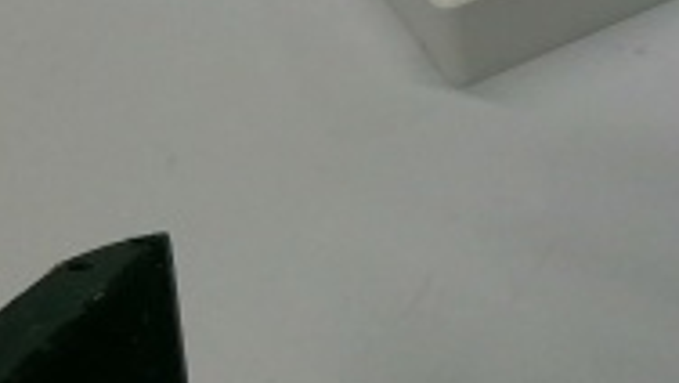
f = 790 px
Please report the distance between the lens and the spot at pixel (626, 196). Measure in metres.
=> Maybe 0.157 m.
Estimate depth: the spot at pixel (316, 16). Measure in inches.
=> 9.0 in.
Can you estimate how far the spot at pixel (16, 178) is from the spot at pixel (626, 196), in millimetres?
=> Approximately 150 mm.
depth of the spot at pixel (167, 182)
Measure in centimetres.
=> 19.7 cm.
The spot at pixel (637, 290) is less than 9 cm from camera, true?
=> nope
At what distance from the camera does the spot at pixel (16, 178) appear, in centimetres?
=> Looks like 21.3 cm.
